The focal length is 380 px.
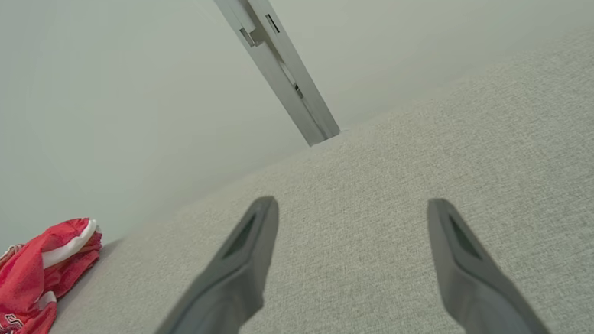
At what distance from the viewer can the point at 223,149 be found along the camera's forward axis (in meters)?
0.828

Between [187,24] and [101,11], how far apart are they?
0.491ft

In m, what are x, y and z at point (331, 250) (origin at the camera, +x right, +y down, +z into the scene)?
(0.027, 0.064, 0.287)

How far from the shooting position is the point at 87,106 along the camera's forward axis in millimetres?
801

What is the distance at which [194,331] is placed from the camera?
0.225ft

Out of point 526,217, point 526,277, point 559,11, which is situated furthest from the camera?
point 559,11

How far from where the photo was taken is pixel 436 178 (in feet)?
0.943

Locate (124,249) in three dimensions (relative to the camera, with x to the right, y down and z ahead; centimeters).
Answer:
(-23.2, 11.2, 53.4)

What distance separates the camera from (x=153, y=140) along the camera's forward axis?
83.0 cm

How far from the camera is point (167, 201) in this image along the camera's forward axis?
0.912 m

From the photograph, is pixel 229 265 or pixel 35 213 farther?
pixel 35 213

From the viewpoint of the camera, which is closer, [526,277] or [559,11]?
[526,277]

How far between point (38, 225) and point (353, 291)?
99.2 centimetres

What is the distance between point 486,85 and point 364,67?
0.361 meters

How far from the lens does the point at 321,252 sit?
0.960 ft

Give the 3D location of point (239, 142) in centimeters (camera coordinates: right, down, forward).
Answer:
(-11.8, -5.1, 81.7)

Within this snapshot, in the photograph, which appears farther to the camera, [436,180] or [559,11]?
[559,11]

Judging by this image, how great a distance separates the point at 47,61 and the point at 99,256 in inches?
16.44

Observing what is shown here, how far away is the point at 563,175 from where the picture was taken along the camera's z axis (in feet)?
0.742

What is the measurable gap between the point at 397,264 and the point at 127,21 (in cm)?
67.4

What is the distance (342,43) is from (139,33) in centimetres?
36.6

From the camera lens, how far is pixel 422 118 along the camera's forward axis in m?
0.383

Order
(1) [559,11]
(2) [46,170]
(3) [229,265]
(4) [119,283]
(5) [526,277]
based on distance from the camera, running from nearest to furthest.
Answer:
(3) [229,265], (5) [526,277], (4) [119,283], (1) [559,11], (2) [46,170]
